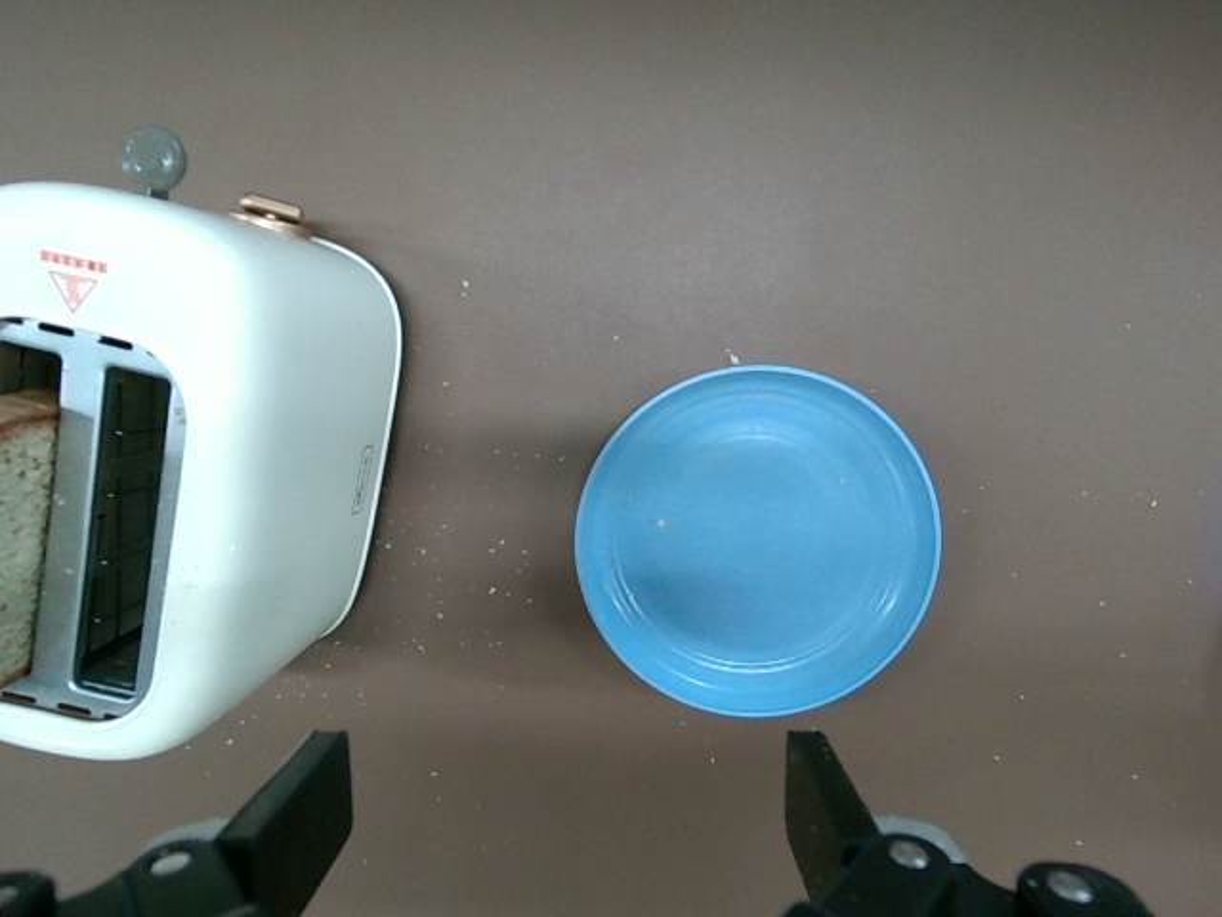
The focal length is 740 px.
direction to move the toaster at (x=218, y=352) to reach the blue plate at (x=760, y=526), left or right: right
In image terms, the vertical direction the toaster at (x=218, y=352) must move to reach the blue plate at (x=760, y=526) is down.
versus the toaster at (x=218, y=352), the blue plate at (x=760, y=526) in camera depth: farther
